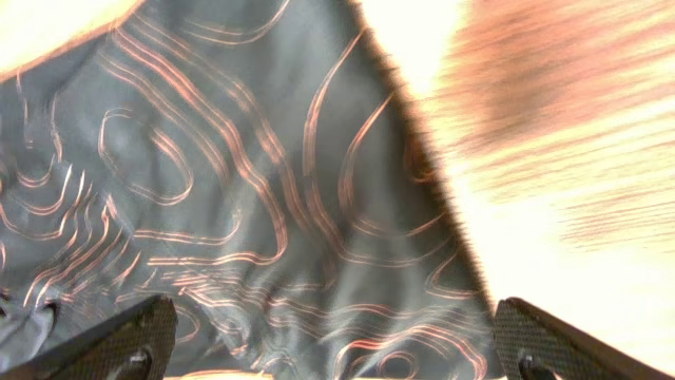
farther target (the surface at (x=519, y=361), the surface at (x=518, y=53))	the surface at (x=518, y=53)
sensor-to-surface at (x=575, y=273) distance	14.1 centimeters
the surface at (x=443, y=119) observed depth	12.4 centimeters
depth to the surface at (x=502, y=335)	9.4 centimeters
